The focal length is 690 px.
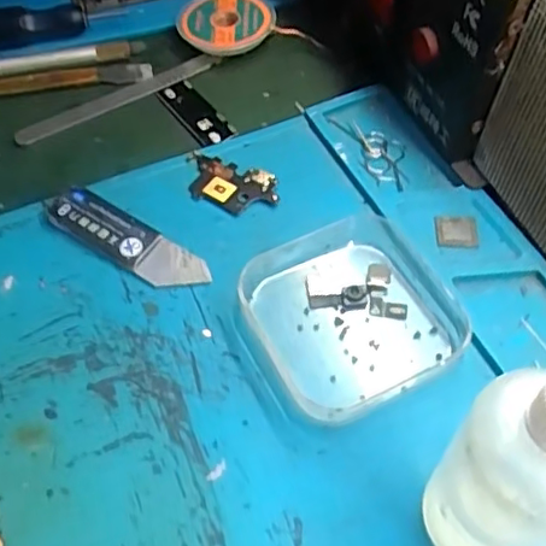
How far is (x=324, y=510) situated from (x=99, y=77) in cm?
21.0

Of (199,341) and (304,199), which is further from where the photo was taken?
(304,199)

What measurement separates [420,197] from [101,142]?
0.132 m

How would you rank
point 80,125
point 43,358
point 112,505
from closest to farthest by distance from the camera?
point 112,505, point 43,358, point 80,125

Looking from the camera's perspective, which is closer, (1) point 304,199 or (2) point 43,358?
(2) point 43,358

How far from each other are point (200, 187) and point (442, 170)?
9.5 cm

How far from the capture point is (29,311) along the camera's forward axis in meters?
0.239

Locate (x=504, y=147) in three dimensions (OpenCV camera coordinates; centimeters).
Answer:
(8.4, -4.6, 25.4)

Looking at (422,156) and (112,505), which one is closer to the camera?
(112,505)

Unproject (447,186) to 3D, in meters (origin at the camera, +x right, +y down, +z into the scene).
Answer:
(0.067, -0.033, 0.268)

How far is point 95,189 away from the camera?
26.5cm

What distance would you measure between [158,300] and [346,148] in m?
0.100

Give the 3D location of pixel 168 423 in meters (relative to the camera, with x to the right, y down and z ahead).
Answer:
(-0.033, 0.047, 0.217)

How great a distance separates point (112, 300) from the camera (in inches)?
9.49

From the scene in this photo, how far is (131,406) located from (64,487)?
3.1 centimetres

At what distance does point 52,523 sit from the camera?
0.657 feet

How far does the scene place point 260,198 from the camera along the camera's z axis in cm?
26.8

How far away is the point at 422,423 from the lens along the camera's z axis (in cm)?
21.7

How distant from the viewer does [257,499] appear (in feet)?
0.669

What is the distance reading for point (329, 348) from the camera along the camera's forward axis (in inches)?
9.14

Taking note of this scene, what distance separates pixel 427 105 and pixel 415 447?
5.26 inches

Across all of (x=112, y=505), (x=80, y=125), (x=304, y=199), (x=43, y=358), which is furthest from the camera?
(x=80, y=125)

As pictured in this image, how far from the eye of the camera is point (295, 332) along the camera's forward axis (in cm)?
23.5
